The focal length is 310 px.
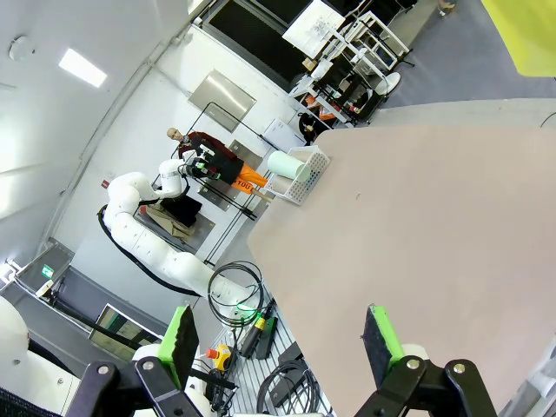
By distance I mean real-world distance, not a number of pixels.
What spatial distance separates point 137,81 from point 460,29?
4011mm

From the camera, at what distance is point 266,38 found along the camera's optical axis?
4.16 metres

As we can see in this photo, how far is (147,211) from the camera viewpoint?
160.22 inches

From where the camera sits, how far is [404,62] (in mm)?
3093

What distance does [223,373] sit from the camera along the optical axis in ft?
3.56

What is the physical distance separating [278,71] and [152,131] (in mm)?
2019

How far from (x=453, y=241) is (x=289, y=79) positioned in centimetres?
446.4

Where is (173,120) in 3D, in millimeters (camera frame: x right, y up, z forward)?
(-1479, 1408, 4120)

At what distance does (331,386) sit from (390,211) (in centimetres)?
37.3

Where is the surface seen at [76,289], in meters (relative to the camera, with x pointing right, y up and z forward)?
(-3.142, -1.065, 4.127)

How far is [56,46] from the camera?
68.74 inches

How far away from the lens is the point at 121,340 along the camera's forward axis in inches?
28.87

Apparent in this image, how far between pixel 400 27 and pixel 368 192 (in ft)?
14.59

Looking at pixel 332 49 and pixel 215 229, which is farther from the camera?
pixel 215 229

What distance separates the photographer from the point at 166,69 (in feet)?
12.91

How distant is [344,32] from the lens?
319.8 centimetres

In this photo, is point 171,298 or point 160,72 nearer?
point 160,72

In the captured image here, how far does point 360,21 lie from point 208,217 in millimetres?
3247

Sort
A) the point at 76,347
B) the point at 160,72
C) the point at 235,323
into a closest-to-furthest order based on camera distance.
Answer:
the point at 235,323
the point at 76,347
the point at 160,72

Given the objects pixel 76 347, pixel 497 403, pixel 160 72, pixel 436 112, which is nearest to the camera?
pixel 497 403

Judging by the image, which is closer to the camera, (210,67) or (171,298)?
(210,67)

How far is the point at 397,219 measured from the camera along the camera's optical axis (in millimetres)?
615

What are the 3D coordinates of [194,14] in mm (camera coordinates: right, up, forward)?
(-1196, 2914, 3692)
